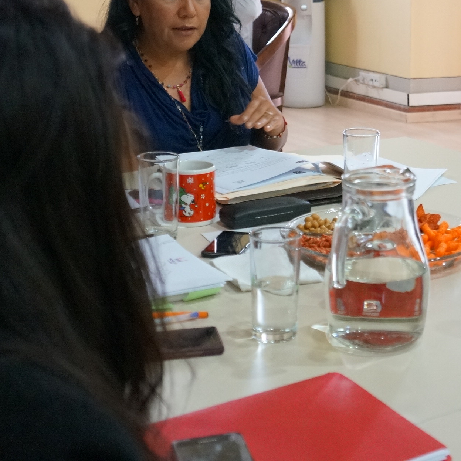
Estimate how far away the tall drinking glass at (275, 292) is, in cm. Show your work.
Opposite edges: (274, 226), (274, 343)
True span ~ 15.0 cm
Span in pixels = 343 - 226 = 117 px
Focal length ~ 1080 px
Distance from the camera = focal length * true span / span in pixels = 1080 * 15.0 / 117 = 138.5 cm
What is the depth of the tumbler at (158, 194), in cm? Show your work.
Opposite edges: (157, 151), (157, 234)
True span ~ 14.0 cm
Span in pixels = 234 - 151 = 83 px
Distance from the camera = focal length * true span / span in pixels = 1080 * 14.0 / 83 = 182.2 cm
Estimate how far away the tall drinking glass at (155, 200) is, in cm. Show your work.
Opposite edges: (158, 151), (156, 235)
True span ~ 14.0 cm
Span in pixels = sqrt((158 - 156)**2 + (235 - 151)**2) = 84 px
Distance from the camera = focal length * true span / span in pixels = 1080 * 14.0 / 84 = 180.0 cm
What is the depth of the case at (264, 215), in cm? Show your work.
Opposite edges: (219, 219), (310, 204)
True span ~ 16.3 cm
Span in pixels = sqrt((310 - 219)**2 + (219 - 204)**2) = 92 px
Distance from the camera = focal length * true span / span in pixels = 1080 * 16.3 / 92 = 191.3 cm
